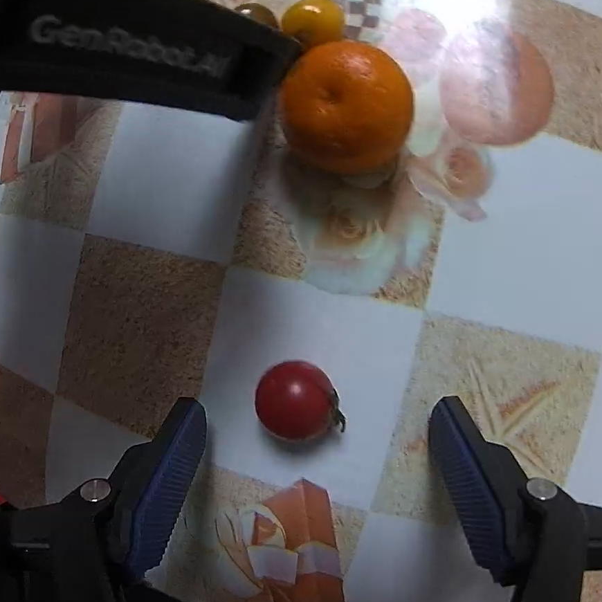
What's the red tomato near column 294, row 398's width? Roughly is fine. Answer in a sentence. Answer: I'd estimate 22 mm.
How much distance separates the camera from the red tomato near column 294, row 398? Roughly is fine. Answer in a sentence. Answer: I'd say 111 mm.
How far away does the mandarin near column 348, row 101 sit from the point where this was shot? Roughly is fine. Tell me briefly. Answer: Approximately 100 mm.
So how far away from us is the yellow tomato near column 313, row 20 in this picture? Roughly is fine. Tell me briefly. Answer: Depth: 117 mm.
